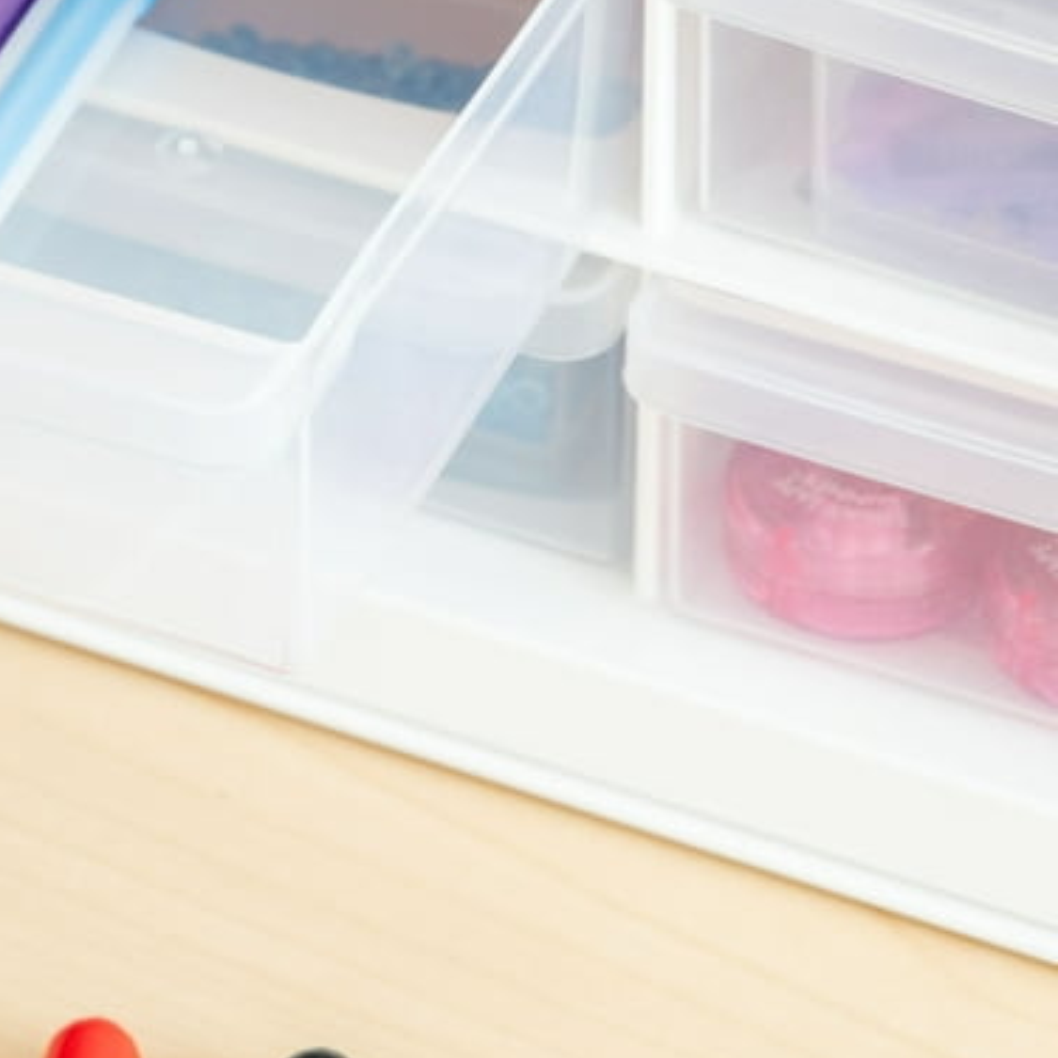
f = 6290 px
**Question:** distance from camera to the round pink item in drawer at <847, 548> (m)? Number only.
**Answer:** 0.819

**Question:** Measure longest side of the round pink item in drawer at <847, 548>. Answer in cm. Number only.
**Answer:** 3.4

